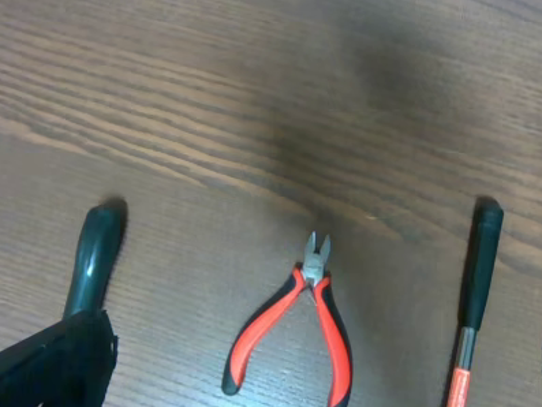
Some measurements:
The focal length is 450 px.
If the frame were rotated by one half-turn, where would the curved black-and-red handle at (268,314) sit relative to the black handle at (104,223), right or left?
Options: right | left

left

A hand reaching in from which edge of the photo is less likely to knock the black handle at (104,223), right or left?
Options: right | left

right

